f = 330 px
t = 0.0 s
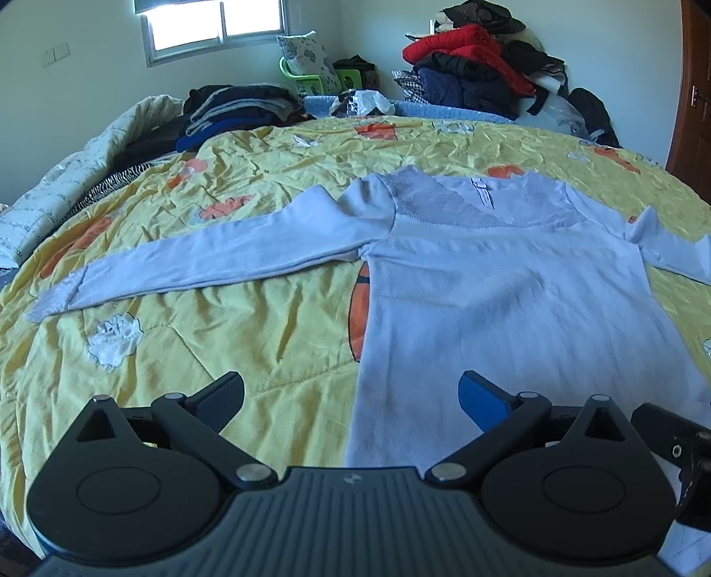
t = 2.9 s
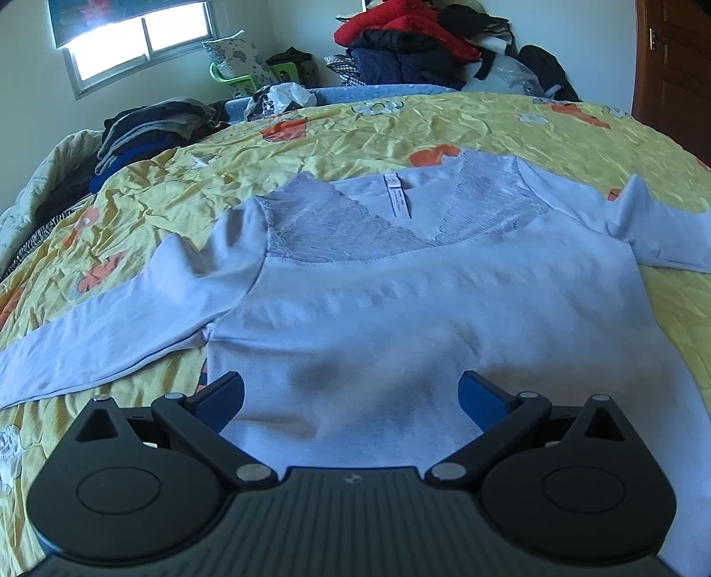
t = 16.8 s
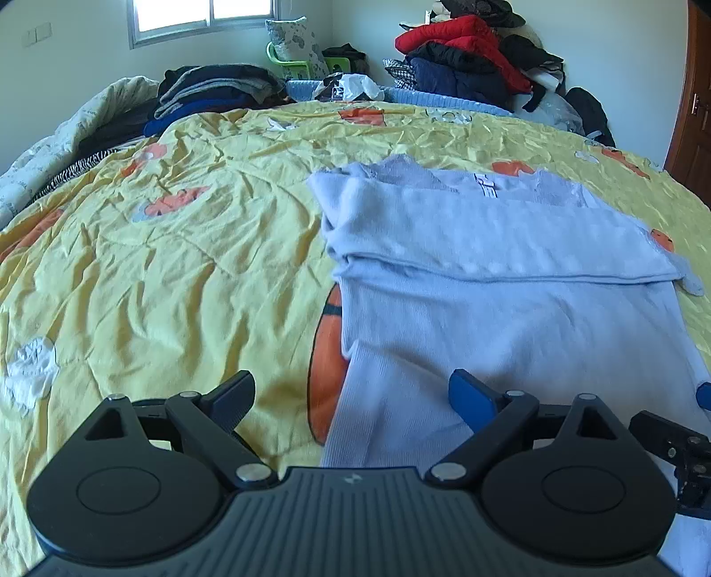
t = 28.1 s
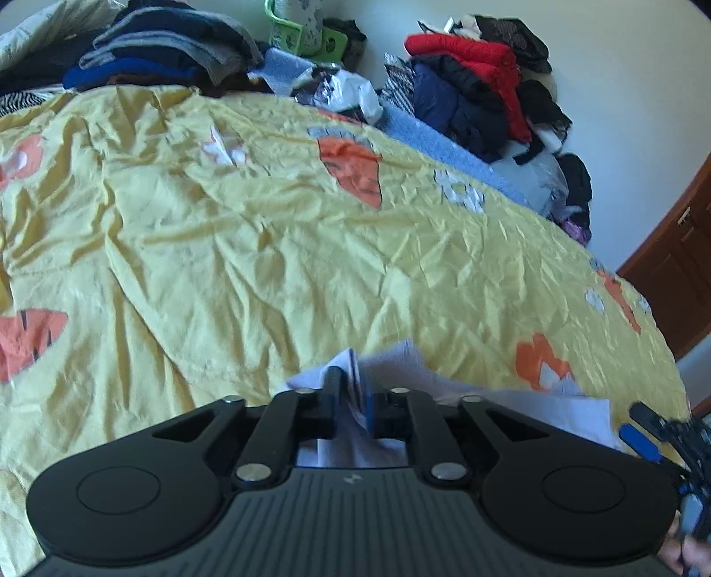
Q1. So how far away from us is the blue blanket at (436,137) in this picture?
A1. 59.0 cm

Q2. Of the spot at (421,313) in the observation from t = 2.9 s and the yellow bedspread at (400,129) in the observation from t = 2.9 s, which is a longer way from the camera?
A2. The yellow bedspread at (400,129) in the observation from t = 2.9 s

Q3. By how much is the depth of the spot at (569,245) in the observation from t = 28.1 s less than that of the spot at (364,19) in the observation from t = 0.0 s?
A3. 149.4 cm

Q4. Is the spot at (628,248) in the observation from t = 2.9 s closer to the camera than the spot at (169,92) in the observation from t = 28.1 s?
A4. Yes

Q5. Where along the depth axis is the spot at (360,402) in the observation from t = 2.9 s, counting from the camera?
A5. 15.7 cm

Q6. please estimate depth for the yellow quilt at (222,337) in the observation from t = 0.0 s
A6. 23.9 cm

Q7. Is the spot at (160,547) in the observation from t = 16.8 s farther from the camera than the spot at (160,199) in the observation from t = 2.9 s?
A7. No

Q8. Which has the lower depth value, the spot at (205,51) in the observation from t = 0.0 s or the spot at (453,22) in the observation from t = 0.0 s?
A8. The spot at (453,22) in the observation from t = 0.0 s

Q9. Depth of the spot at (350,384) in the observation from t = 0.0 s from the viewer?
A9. 20.6 cm

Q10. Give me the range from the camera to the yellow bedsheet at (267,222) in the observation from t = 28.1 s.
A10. 25.2 cm

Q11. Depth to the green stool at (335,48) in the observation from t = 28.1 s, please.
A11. 166.5 cm

